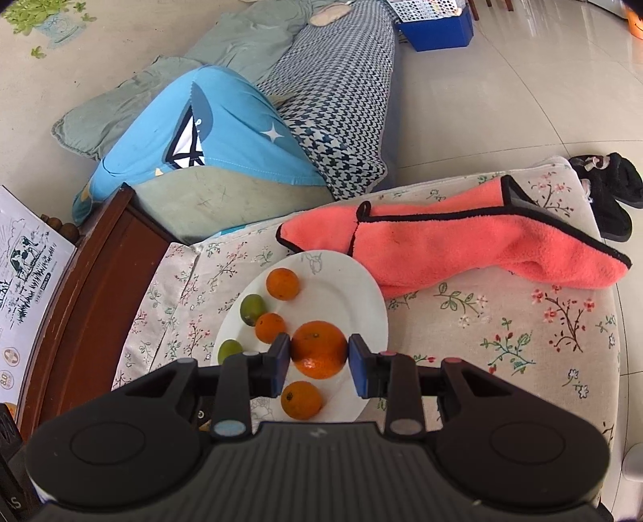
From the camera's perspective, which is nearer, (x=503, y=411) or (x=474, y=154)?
(x=503, y=411)

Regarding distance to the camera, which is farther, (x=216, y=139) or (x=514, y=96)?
(x=514, y=96)

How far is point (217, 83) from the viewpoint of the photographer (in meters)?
0.275

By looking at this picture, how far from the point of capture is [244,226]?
0.450 metres

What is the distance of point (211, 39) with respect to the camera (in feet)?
2.809

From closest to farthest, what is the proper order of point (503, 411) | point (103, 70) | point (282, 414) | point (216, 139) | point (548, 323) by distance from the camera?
point (503, 411)
point (548, 323)
point (282, 414)
point (216, 139)
point (103, 70)

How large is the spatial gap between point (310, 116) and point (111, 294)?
1.442 ft

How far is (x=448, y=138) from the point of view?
0.794 metres

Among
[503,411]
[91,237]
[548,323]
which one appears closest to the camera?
[503,411]

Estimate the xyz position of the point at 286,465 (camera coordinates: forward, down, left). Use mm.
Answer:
(46, 36, 5)

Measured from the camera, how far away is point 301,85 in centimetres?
55.6

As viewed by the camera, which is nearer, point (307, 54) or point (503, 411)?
point (503, 411)

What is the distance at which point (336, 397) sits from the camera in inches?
8.41

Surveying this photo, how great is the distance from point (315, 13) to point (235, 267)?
4.892ft

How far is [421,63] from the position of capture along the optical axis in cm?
115.0

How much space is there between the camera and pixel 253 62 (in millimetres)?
885

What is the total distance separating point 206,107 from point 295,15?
143.2cm

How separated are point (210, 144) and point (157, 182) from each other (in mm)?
146

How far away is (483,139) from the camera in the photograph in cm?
71.5

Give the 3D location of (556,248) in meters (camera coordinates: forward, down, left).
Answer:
(0.151, -0.014, -0.159)

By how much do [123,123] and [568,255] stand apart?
0.888 meters

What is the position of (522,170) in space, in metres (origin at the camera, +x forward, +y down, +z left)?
(0.237, -0.100, -0.207)

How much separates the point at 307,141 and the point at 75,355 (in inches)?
18.83
